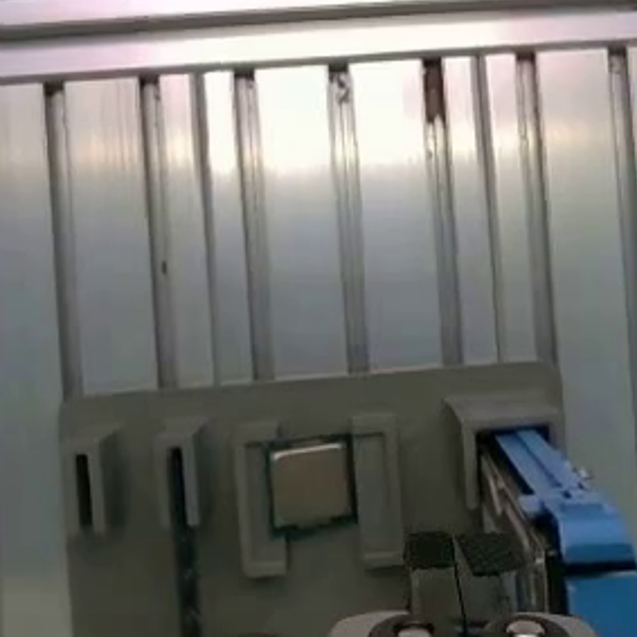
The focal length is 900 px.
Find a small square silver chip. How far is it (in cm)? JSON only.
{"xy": [309, 480], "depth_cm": 35.7}
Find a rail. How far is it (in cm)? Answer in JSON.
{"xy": [401, 5], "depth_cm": 38.1}
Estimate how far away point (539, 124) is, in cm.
38.7
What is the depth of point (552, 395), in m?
0.373
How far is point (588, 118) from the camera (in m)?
0.384
